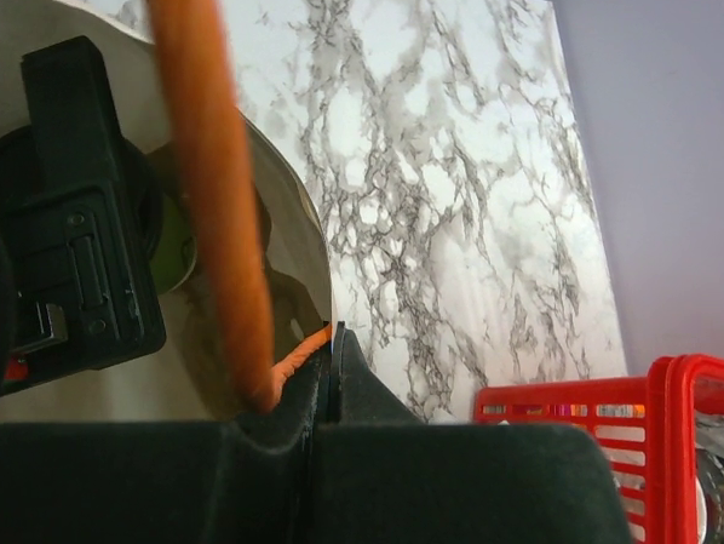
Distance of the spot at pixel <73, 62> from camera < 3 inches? no
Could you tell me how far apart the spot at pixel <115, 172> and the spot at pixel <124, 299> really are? around 1.5 inches
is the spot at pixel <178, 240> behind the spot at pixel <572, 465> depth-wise yes
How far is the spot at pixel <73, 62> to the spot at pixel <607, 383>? around 14.8 inches
